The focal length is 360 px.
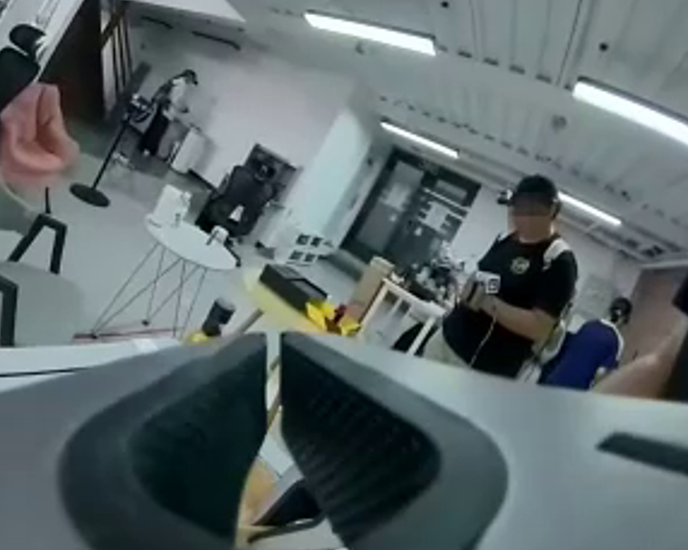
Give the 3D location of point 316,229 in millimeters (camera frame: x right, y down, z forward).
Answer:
(-392, -651, 5293)

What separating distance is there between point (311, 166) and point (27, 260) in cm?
345.2

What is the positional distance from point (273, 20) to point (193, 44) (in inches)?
73.01

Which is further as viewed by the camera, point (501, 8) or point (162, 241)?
point (501, 8)

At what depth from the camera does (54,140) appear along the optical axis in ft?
6.33

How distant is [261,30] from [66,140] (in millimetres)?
3049

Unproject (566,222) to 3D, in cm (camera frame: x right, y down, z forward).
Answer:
(355.2, -65.4, 555.0)

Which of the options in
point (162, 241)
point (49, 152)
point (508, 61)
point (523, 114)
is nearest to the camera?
point (162, 241)

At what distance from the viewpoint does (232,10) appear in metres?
3.60

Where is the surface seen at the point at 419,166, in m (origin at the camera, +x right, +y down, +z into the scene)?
(1.131, -1.511, 5.131)

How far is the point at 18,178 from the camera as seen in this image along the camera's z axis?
169.4cm

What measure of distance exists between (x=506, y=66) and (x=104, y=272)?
3544 millimetres

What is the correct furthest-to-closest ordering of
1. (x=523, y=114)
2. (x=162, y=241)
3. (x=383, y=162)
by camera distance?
(x=383, y=162) → (x=523, y=114) → (x=162, y=241)

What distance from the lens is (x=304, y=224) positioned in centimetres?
504.3

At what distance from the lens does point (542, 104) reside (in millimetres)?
2923

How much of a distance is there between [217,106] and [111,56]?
2359 mm

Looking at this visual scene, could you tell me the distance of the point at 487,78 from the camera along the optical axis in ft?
9.65

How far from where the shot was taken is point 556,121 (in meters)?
3.22

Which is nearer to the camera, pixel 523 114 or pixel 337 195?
pixel 523 114

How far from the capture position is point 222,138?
4.56 m

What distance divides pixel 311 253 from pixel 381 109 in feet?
7.75

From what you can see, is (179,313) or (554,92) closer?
(179,313)

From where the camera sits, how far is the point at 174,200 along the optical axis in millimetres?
1463
